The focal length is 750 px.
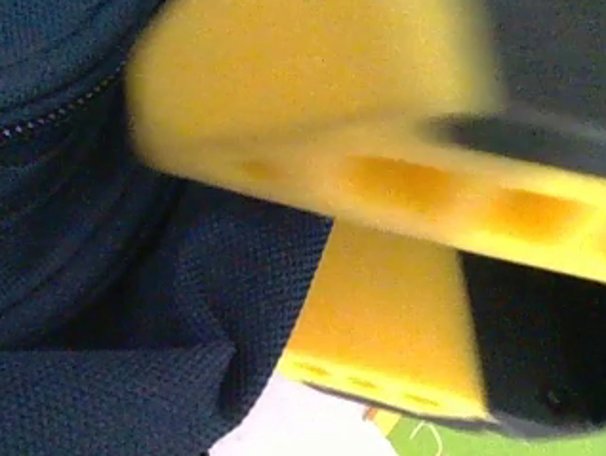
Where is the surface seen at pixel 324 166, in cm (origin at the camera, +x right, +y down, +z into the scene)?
(0.2, -0.5, 7.0)

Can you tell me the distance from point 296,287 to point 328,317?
0.157 feet

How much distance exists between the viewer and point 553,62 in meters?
0.06

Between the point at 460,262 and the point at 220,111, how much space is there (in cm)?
9.5

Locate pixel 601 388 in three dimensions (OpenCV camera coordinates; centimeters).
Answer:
(5.5, 3.0, 14.7)

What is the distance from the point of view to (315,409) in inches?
11.27

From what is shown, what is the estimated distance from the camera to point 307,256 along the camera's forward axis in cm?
10.3

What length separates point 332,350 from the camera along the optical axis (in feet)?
0.48

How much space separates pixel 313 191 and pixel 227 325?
0.110 feet

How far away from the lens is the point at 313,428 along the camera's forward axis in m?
0.28

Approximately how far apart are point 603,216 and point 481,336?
3.41 inches

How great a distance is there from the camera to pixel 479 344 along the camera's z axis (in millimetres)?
152

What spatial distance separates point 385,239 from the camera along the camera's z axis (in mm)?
159

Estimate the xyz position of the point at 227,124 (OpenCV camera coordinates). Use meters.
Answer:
(-0.007, -0.010, 0.073)

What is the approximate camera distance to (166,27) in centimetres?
8.3

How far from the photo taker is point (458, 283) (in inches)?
6.20
